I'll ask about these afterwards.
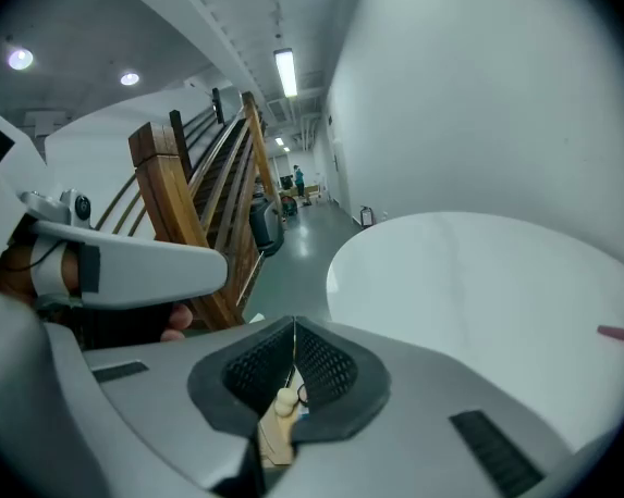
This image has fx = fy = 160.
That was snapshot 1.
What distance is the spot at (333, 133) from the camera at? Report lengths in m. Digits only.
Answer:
2.64
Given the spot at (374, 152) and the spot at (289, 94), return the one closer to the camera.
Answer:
spot at (374, 152)
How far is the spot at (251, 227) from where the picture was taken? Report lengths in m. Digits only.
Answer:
1.96
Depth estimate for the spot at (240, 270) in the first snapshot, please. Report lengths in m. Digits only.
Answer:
1.43
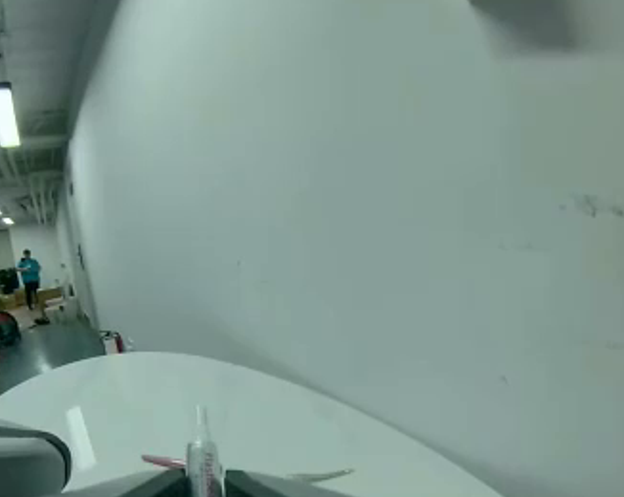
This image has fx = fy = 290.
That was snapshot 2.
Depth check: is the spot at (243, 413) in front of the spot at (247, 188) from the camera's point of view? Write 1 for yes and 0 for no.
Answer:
1
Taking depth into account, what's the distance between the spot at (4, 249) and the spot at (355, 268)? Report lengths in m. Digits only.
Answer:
5.18
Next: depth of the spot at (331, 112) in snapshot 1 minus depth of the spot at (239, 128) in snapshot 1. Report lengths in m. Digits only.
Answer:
0.66
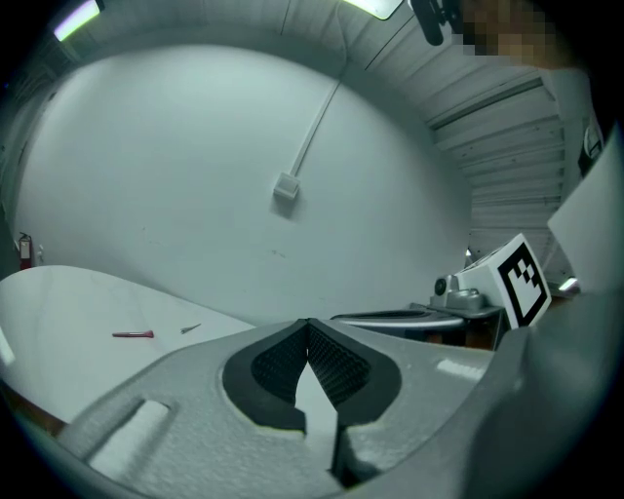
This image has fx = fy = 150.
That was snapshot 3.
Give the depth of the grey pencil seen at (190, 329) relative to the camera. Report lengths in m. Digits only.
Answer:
0.36
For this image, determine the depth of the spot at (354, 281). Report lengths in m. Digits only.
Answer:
0.74
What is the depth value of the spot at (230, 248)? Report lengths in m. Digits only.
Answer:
0.54
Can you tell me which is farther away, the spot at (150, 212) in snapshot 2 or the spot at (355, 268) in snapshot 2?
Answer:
spot at (150, 212) in snapshot 2
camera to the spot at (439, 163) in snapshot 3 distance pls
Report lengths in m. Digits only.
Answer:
1.00
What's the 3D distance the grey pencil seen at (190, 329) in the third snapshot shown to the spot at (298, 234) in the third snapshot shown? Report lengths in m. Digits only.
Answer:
0.53
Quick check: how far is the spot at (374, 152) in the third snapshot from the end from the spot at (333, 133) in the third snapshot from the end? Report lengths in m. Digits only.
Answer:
1.86
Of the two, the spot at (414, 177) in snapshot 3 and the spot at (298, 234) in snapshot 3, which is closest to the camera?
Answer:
spot at (298, 234) in snapshot 3
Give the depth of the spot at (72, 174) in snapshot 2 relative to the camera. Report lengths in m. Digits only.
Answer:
2.36
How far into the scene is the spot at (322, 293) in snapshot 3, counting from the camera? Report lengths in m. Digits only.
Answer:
0.68
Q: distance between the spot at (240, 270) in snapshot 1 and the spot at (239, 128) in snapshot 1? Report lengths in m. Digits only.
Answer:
1.69
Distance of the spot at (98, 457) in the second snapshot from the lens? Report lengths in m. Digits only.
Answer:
0.26
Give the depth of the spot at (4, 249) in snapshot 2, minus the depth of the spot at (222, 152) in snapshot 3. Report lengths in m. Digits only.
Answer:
2.38
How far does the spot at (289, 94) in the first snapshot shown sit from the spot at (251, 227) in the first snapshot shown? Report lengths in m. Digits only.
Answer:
2.21
